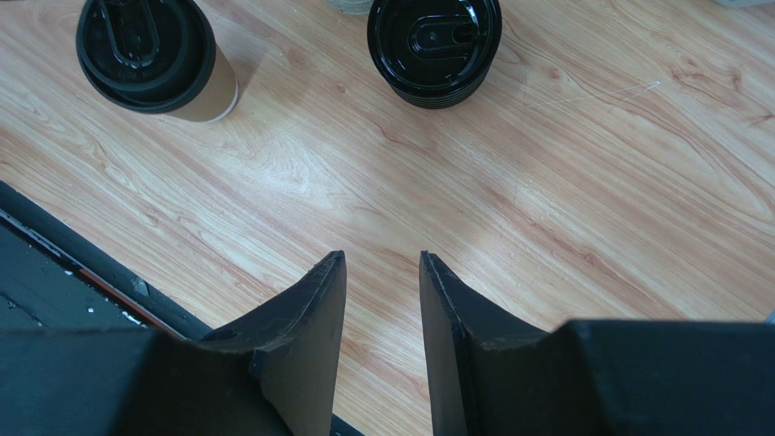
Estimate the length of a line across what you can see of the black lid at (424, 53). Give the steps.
True size: about 8.4 cm
Edge pixels: (371, 53), (494, 53)
Size in pixels = 494 - 371 = 123 px
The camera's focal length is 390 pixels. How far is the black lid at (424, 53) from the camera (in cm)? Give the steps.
Depth = focal length * true size / size in pixels = 390 * 8.4 / 123 = 26.6 cm
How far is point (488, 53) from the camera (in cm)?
26.0
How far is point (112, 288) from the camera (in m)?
0.404
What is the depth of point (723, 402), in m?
0.030
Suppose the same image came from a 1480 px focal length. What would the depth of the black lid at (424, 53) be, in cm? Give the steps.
Depth = focal length * true size / size in pixels = 1480 * 8.4 / 123 = 101.1 cm
